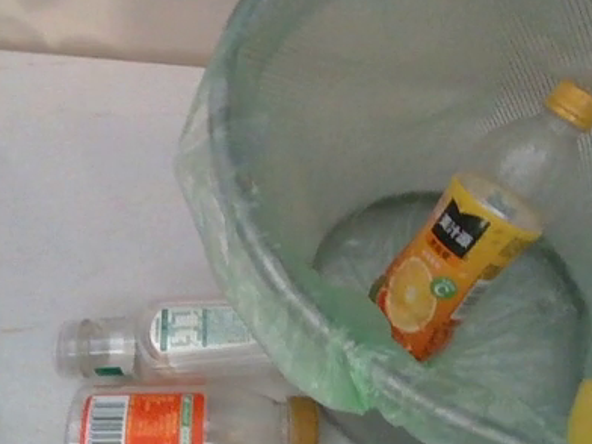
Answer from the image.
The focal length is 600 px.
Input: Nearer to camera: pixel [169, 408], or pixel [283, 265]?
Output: Pixel [283, 265].
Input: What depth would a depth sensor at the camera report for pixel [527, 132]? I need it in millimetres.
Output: 352 mm.
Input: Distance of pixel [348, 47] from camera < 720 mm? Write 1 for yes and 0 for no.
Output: 1
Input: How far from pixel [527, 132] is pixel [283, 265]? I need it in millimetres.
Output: 235 mm.
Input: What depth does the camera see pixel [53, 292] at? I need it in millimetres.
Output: 473 mm.
